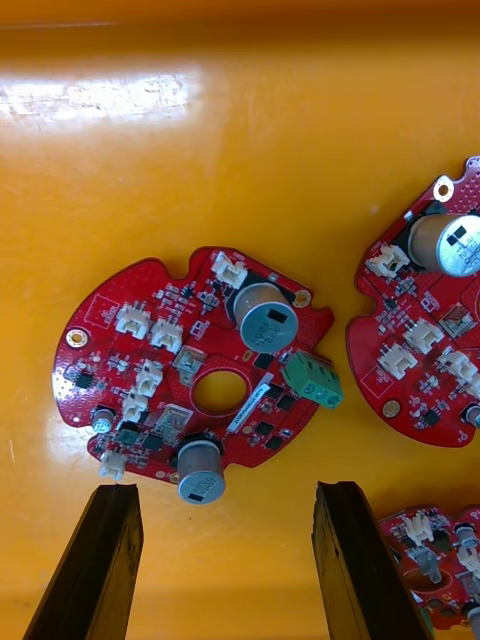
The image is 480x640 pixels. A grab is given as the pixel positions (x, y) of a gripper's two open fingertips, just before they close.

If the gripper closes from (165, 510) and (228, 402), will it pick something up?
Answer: Yes

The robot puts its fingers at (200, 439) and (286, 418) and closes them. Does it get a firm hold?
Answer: No

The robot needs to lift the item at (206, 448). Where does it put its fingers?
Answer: [[146, 467], [251, 454]]

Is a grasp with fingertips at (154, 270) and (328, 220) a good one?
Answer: No

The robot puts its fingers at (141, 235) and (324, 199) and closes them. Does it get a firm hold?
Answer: No

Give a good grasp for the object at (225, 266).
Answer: [[176, 326], [336, 278]]

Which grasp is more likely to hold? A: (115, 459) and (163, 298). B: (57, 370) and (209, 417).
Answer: B

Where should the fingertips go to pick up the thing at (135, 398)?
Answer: [[98, 376], [173, 409]]

